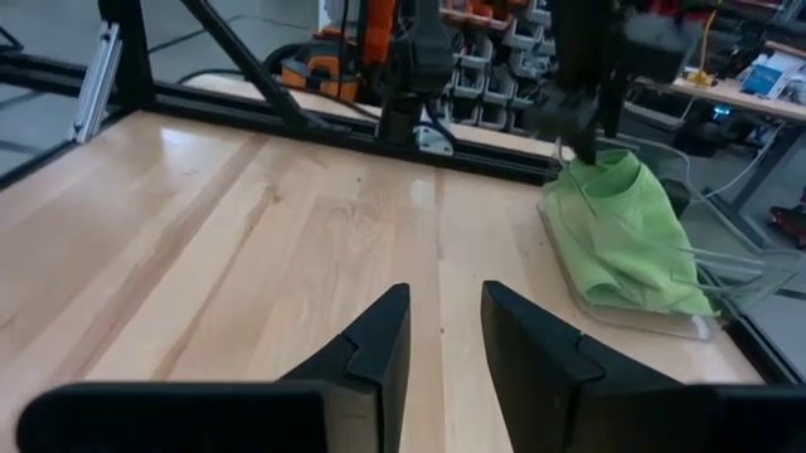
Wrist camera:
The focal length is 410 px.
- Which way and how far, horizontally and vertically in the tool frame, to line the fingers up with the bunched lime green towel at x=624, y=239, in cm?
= right 19.8, then down 9.0
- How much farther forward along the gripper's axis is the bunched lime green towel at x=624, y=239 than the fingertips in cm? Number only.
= 26.5
